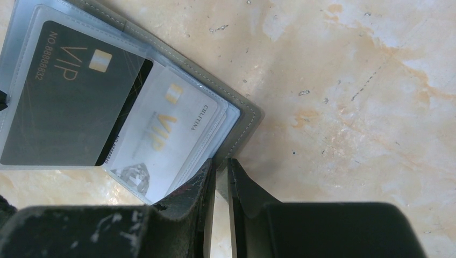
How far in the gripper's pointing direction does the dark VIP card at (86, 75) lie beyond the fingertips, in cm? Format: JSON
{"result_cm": 2.4}
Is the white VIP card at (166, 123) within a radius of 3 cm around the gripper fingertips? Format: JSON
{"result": false}
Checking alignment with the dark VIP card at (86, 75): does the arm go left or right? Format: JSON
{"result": "left"}
